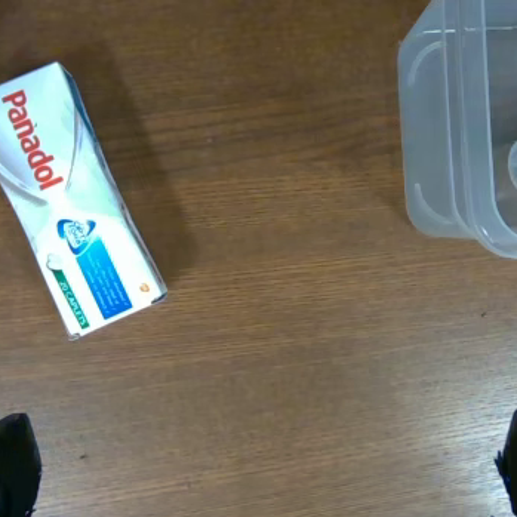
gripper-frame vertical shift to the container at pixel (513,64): Up: 5.7 centimetres.
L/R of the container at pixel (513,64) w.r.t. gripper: Right.
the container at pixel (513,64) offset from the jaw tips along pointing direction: 22.5 centimetres.
